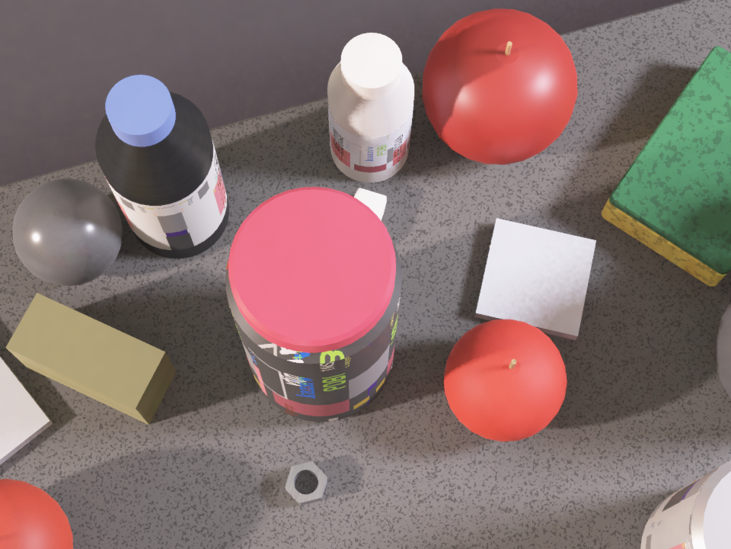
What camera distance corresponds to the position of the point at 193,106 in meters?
0.61

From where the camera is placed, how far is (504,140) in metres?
0.65

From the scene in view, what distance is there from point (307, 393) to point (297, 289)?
0.09 metres

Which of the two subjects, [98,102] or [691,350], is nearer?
[691,350]

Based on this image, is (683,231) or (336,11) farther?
(336,11)

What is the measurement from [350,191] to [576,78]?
0.453 feet

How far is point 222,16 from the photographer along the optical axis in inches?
42.80

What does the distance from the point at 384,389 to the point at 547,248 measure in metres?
0.12

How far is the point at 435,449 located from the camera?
2.151 ft

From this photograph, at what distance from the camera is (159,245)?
669mm

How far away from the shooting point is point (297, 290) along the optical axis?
1.712ft

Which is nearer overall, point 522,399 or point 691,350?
point 522,399

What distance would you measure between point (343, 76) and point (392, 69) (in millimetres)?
25

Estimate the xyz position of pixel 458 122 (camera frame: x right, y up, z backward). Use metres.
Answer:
(0.048, 0.079, -0.652)

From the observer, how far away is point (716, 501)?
53.9 cm

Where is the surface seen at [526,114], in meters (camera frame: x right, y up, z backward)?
(0.083, 0.082, -0.643)

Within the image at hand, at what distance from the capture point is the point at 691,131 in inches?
26.82
